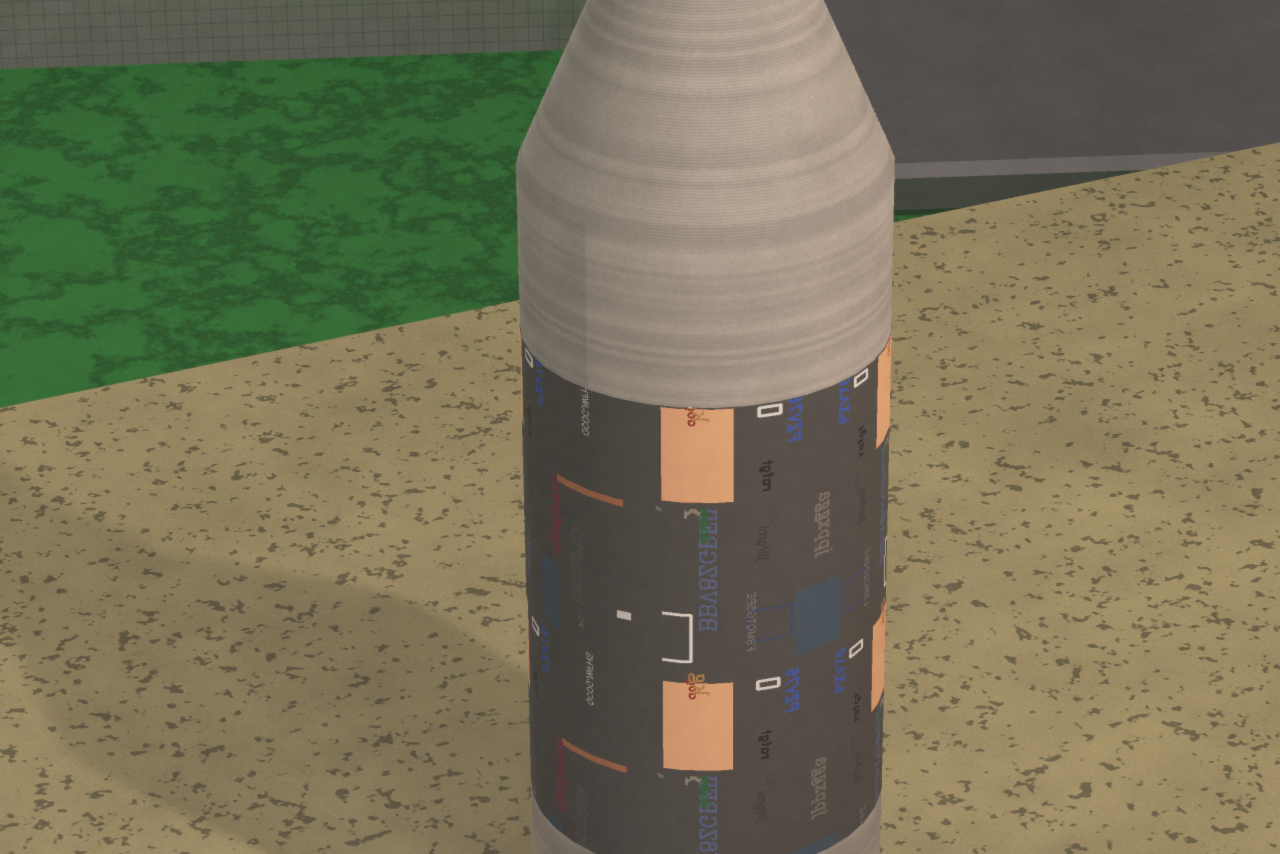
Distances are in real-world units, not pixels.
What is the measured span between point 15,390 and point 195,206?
1.057 ft

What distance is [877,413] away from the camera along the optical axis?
2.795ft

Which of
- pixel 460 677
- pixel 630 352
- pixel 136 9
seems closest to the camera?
pixel 630 352

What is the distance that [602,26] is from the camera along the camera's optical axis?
2.679 ft

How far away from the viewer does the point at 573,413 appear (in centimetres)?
83.9

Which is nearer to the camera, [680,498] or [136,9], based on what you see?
[680,498]

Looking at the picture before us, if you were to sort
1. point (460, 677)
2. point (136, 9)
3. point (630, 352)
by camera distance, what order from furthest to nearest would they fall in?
point (136, 9) > point (460, 677) > point (630, 352)

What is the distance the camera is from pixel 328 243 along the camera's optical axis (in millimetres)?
3184

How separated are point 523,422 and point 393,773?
0.15m

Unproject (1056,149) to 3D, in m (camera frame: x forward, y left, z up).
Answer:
(2.205, -0.219, 0.146)

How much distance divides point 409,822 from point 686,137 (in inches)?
8.92

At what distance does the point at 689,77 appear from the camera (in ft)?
2.65

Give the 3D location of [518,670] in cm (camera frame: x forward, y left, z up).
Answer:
(102.8, 3.0, -6.0)

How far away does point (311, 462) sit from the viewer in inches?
44.24

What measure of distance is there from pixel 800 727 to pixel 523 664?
0.575 ft

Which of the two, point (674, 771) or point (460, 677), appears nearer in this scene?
point (674, 771)

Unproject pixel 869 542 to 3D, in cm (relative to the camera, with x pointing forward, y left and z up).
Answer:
(86.3, -4.7, -2.4)

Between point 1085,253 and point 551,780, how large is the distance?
0.40 metres

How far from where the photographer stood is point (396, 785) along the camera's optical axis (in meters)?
0.98

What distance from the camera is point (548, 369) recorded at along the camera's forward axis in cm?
84.1

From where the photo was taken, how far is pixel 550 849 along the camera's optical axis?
89.9 cm

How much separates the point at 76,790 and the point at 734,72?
27.6cm
